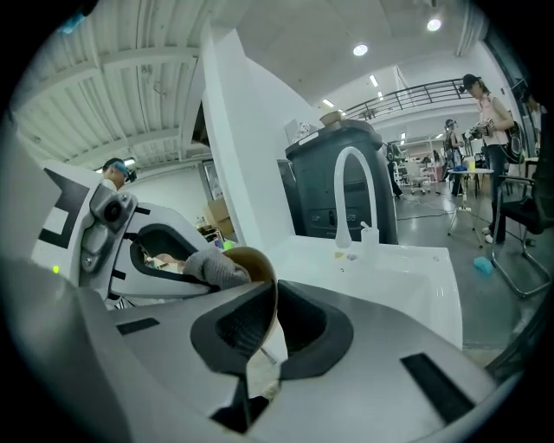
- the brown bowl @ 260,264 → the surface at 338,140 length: 0.691 m
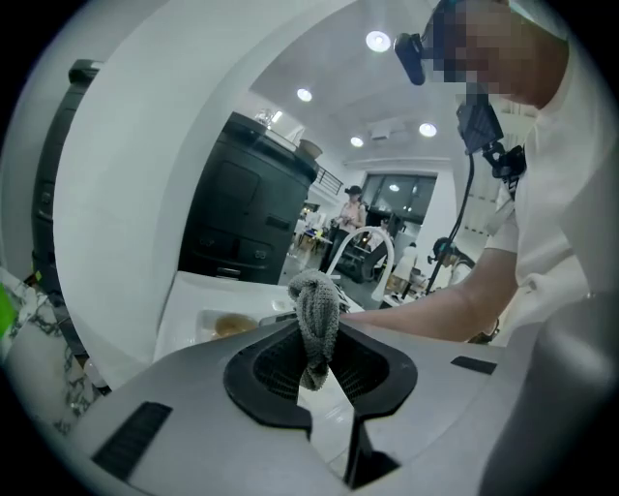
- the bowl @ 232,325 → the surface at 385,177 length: 6.739 m
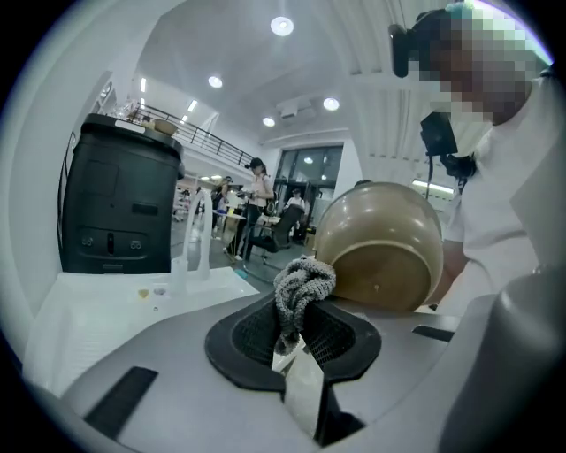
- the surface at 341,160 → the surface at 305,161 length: 1.717 m
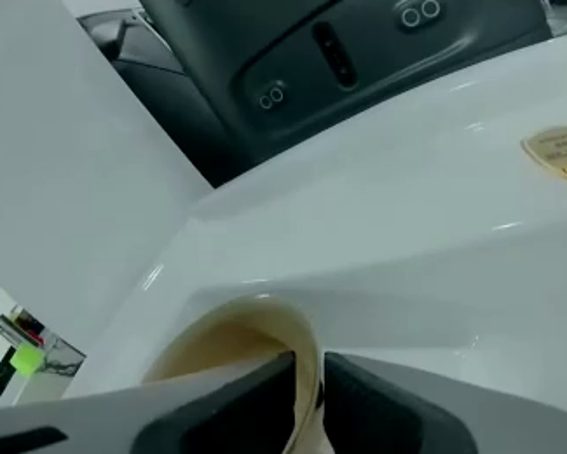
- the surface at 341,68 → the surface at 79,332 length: 0.405 m
